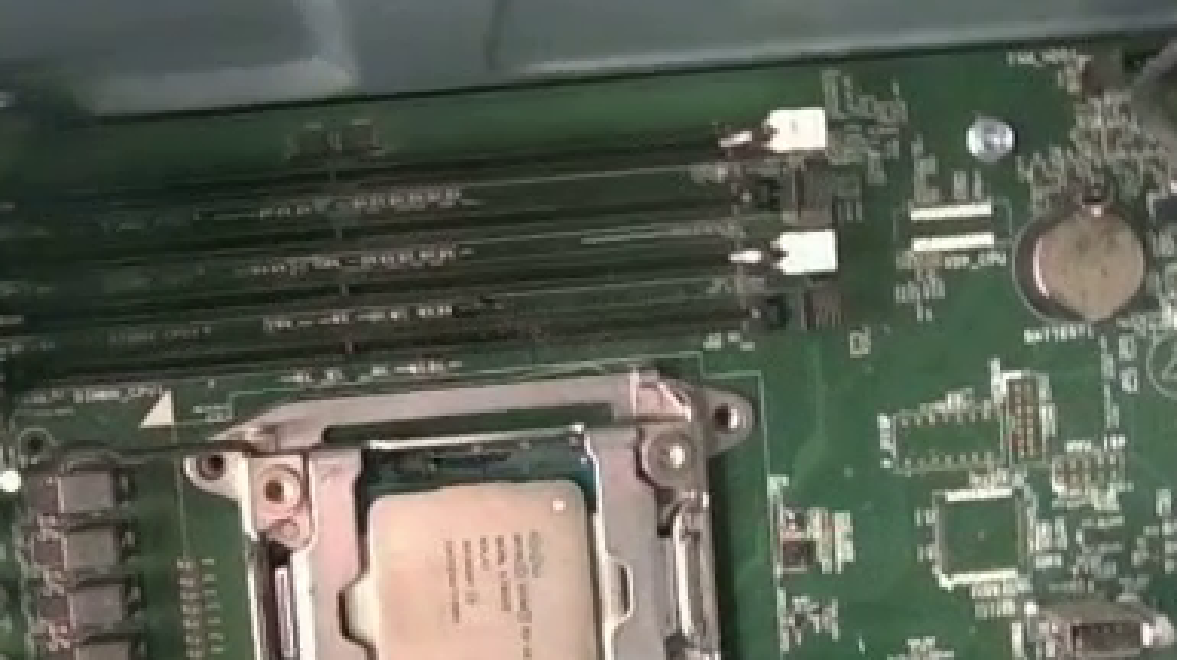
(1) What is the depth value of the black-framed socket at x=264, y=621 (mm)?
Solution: Roughly 217 mm.
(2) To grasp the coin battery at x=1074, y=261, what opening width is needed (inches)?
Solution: Roughly 0.9 in.
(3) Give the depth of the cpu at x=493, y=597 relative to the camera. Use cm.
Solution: Roughly 21.6 cm.
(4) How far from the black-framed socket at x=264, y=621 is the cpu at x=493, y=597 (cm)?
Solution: Roughly 4.1 cm.
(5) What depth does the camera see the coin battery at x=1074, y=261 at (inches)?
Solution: Roughly 8.5 in.
